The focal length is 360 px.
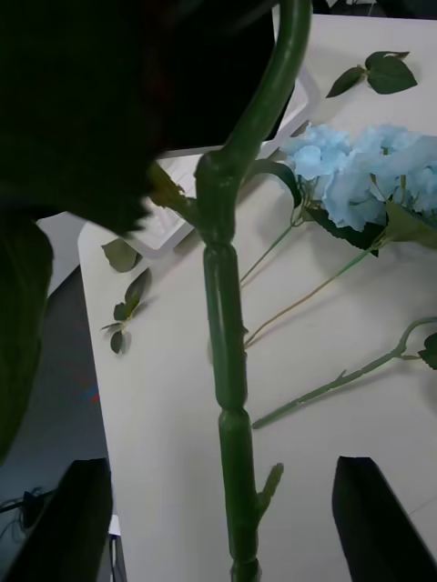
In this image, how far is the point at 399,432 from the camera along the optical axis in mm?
293

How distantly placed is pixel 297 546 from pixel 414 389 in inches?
6.60

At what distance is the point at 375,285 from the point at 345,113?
0.293m

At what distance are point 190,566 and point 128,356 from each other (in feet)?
0.986

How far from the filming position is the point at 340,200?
344 mm

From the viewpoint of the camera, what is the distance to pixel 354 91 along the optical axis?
1.703 feet

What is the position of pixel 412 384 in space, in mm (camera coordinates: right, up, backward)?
(170, -79, -303)

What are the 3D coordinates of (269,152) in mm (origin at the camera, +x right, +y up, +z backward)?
(83, 211, -537)

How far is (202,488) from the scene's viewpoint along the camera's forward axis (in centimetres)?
38.4

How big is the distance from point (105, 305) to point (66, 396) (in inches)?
62.96

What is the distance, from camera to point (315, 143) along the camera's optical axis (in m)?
0.381

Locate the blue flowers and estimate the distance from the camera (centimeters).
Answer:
(365, 178), 30.3 centimeters

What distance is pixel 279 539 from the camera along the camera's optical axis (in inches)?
12.34

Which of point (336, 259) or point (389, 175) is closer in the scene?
point (389, 175)

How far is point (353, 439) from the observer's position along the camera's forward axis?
0.312 metres

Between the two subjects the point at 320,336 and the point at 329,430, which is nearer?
the point at 329,430

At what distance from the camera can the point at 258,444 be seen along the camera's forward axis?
367 millimetres
